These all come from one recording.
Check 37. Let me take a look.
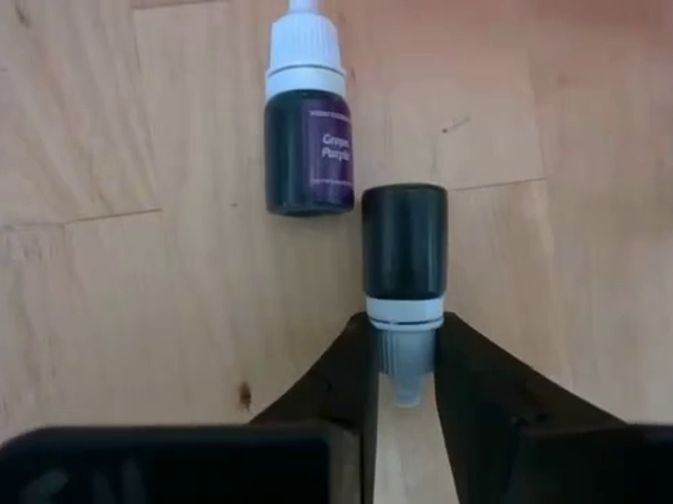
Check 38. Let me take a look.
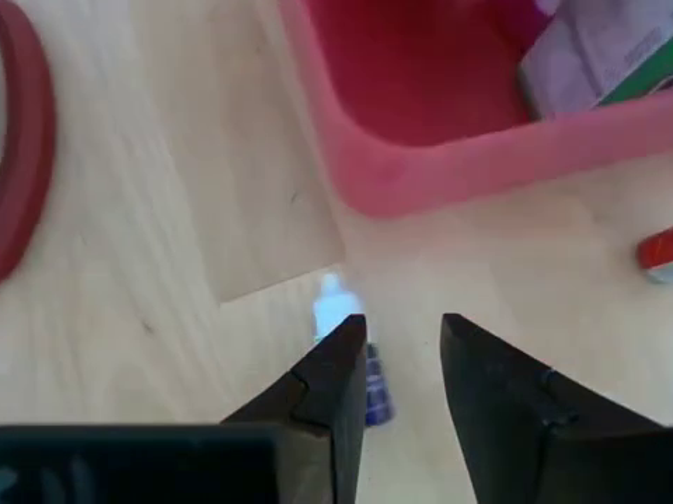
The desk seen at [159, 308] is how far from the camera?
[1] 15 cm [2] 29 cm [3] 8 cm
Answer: 1
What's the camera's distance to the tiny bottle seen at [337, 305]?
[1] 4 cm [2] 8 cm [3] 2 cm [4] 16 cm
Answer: 4
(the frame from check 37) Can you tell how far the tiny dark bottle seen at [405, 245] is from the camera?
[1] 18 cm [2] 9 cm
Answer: 2
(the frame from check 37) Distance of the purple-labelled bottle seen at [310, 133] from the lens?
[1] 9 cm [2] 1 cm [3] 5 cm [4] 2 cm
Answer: 1
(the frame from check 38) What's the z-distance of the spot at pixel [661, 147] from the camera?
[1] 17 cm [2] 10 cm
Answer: 1
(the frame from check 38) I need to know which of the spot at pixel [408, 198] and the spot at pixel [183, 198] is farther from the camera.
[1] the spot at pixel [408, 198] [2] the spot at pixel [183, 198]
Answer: 2
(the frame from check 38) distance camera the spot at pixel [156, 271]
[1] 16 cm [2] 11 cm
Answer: 1
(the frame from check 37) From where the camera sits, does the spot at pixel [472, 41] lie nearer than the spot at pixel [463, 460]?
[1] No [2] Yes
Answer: 1
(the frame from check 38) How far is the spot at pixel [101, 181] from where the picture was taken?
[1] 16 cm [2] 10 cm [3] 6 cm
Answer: 1
